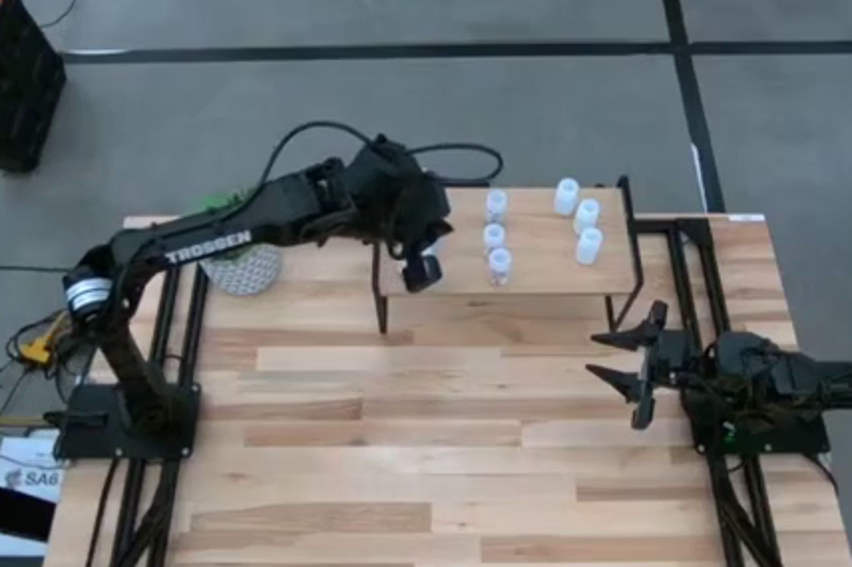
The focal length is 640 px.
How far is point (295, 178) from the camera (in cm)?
71.7
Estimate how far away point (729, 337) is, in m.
0.796
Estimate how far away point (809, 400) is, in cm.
89.8
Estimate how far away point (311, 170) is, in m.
0.735
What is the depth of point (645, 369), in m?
0.893
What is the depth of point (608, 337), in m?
0.919
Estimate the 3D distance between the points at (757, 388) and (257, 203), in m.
0.668
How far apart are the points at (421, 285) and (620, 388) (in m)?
0.326
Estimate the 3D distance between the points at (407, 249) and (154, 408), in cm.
43.7
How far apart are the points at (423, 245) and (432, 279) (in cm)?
5.9
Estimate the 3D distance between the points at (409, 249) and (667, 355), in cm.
36.2
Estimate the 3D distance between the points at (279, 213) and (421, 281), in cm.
20.5
